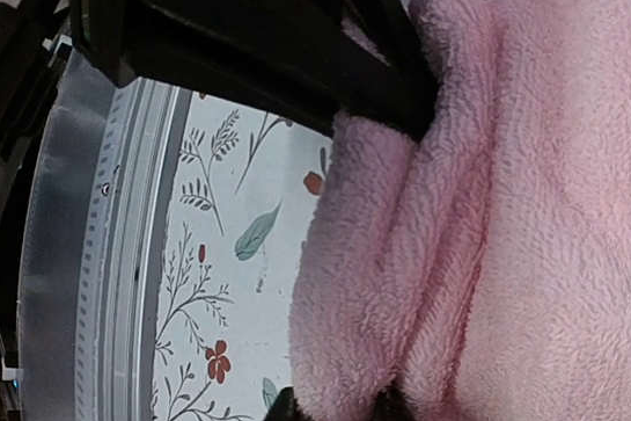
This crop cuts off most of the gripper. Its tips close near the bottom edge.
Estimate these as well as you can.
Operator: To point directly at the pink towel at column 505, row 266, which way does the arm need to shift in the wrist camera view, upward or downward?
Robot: Up
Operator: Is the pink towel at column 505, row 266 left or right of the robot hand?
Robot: Right
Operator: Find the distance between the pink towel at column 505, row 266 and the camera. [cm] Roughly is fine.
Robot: 8 centimetres
